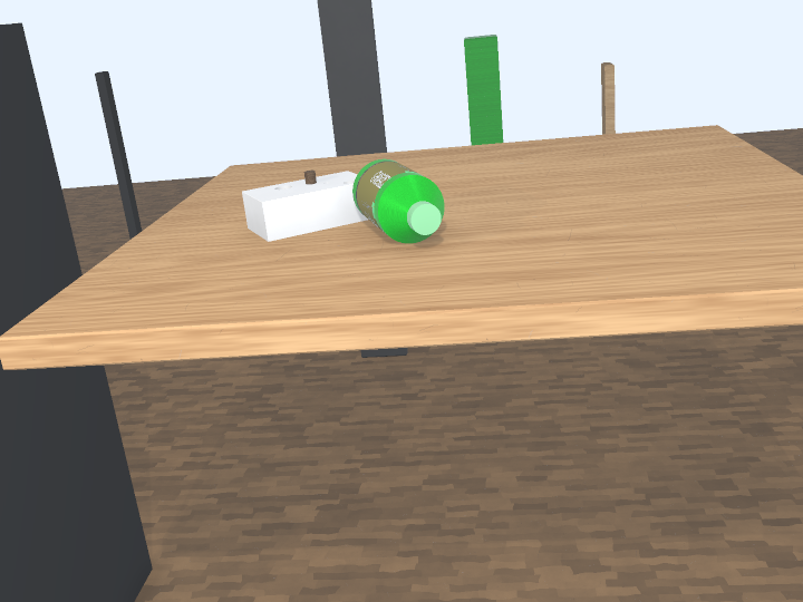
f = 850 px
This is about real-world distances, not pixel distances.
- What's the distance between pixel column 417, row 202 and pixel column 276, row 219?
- 18 cm.
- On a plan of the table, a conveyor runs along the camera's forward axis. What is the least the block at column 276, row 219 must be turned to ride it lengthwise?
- 65 deg.
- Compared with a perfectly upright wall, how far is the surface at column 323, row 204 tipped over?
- 0 deg.
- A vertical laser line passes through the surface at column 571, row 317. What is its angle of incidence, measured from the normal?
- 90 deg.
